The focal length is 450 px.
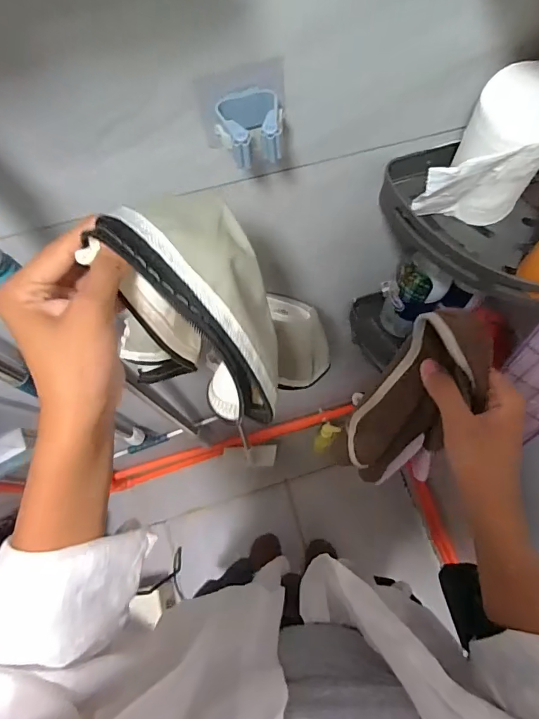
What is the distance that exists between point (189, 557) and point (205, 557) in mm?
52

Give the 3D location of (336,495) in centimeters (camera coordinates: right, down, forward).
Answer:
(21.1, 42.8, 140.5)

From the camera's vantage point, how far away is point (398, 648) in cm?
28.2

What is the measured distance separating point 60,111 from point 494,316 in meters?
0.61

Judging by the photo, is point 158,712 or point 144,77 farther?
point 144,77

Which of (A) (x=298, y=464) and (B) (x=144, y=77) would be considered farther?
(A) (x=298, y=464)

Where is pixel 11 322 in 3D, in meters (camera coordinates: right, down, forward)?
(-0.148, -0.022, 0.268)

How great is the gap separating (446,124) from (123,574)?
474mm

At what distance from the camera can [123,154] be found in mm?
368

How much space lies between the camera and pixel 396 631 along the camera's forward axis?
301 millimetres

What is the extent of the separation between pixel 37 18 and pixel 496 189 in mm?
370

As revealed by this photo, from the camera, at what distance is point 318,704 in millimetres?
245

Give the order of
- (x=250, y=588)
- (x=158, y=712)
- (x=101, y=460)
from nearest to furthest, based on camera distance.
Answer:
(x=158, y=712), (x=101, y=460), (x=250, y=588)

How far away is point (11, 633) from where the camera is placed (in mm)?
300

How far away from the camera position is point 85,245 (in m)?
0.27

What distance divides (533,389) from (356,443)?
23.6 centimetres

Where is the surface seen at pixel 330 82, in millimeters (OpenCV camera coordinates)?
(49, -222, 358)

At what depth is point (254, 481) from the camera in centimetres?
146.3

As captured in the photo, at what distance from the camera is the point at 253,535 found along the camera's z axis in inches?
57.44

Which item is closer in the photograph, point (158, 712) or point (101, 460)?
point (158, 712)

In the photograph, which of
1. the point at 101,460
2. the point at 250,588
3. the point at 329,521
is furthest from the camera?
the point at 329,521

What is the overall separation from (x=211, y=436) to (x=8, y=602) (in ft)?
3.31

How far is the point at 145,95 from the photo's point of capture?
32.9 cm
